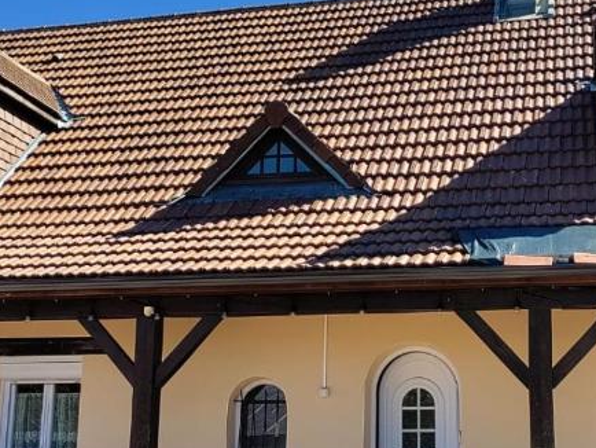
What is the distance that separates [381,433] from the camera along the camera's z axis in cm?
908

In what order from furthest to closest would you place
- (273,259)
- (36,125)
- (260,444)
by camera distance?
(36,125)
(260,444)
(273,259)

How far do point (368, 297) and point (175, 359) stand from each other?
184 centimetres

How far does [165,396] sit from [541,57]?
5.67 meters

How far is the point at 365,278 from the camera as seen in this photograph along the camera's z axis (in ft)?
24.4

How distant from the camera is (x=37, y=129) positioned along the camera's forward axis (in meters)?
11.5

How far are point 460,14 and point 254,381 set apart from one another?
559 cm

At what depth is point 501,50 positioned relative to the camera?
11.0 m

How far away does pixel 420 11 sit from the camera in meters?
12.3

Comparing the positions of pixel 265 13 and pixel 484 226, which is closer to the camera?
pixel 484 226

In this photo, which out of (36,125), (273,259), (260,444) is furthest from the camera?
(36,125)

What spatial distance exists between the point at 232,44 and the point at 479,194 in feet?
16.8

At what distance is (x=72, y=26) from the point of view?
1397cm

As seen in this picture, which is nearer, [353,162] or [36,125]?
[353,162]

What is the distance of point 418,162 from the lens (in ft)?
30.7

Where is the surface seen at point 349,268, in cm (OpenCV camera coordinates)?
(42, 36, 747)

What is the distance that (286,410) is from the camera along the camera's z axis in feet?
30.5

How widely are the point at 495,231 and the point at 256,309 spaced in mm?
2168

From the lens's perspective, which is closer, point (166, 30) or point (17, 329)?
point (17, 329)

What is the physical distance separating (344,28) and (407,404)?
17.8 feet

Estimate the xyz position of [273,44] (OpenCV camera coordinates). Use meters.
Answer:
(-0.31, -2.34, 12.27)

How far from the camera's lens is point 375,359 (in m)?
9.02

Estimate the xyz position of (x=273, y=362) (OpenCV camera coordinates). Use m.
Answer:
(-0.24, 1.38, 9.30)
